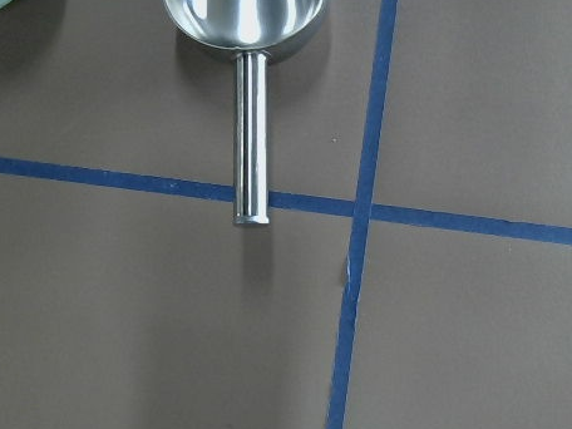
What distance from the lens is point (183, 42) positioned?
0.370 meters

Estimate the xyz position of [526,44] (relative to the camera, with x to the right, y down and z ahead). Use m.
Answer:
(0.148, -0.105, 0.347)

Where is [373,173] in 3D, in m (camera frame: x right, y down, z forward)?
(0.053, -0.025, 0.352)

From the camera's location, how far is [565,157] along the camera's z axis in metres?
0.341

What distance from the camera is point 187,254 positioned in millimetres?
362

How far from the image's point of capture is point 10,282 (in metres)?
0.372

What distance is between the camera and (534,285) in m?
0.339

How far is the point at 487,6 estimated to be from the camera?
351 mm

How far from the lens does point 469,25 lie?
35.1 centimetres

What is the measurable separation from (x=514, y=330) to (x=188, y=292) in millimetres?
197

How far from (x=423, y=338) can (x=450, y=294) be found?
0.102 feet

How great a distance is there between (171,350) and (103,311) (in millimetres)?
48

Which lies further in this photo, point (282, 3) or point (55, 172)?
point (55, 172)

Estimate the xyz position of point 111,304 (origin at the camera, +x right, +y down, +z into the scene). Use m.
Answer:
(-0.107, 0.055, 0.364)

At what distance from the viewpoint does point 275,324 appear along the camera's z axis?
0.354 m

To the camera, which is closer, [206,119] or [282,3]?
[282,3]

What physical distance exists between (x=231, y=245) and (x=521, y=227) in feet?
0.577

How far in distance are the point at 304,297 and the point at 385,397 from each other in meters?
0.076

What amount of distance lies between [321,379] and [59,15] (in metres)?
0.282

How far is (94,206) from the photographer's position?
1.211 ft

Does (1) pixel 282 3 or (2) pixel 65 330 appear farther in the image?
(2) pixel 65 330
